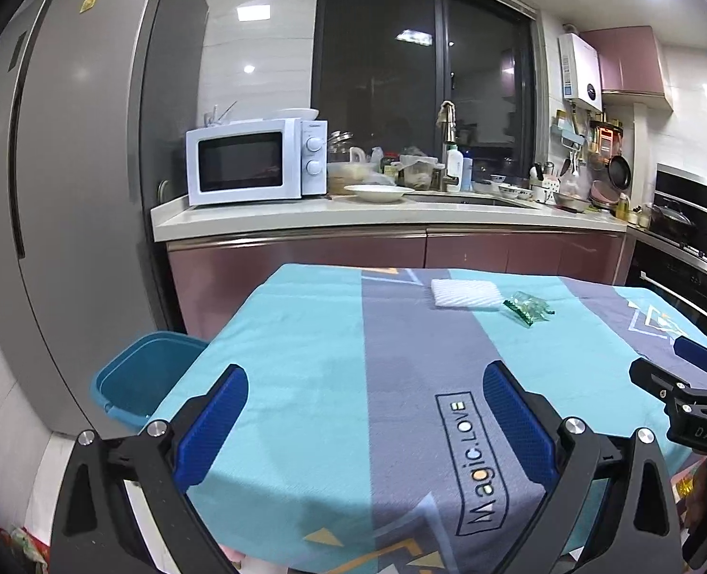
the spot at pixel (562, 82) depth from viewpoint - 1247 mm
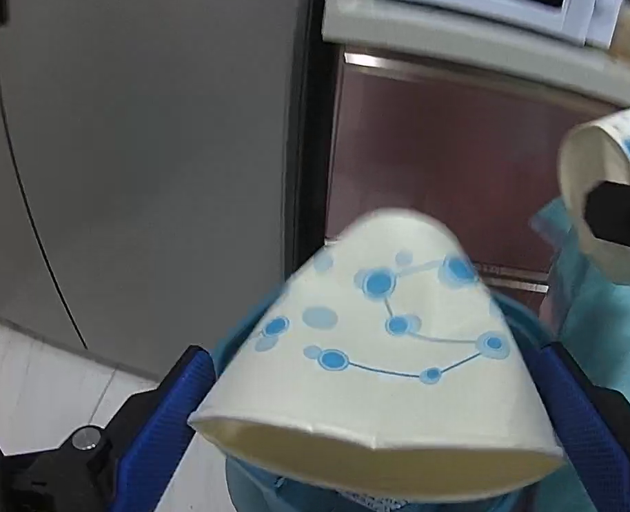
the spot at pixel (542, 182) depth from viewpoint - 580 mm
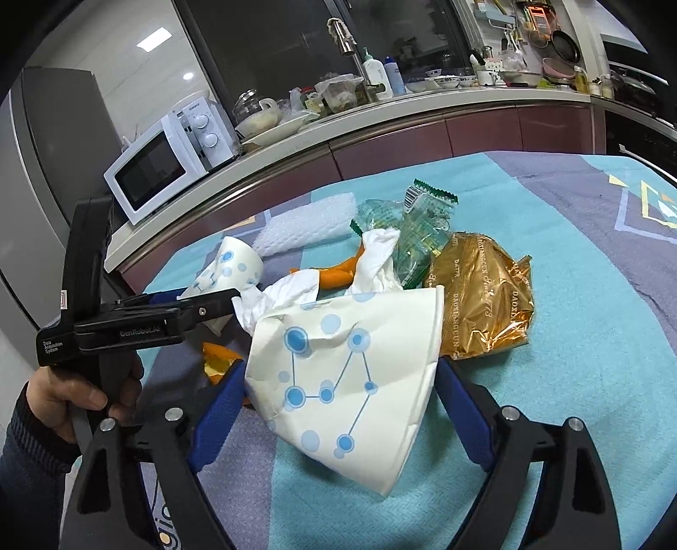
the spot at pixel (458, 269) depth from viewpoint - 145 mm
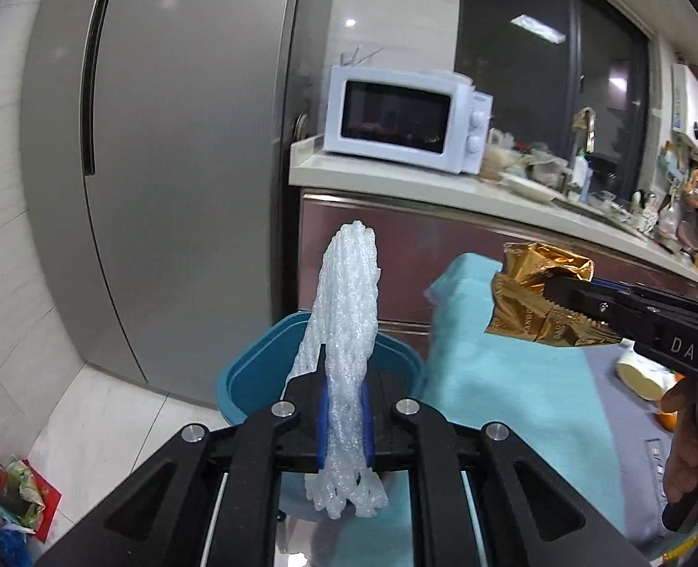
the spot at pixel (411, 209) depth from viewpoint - 624 mm
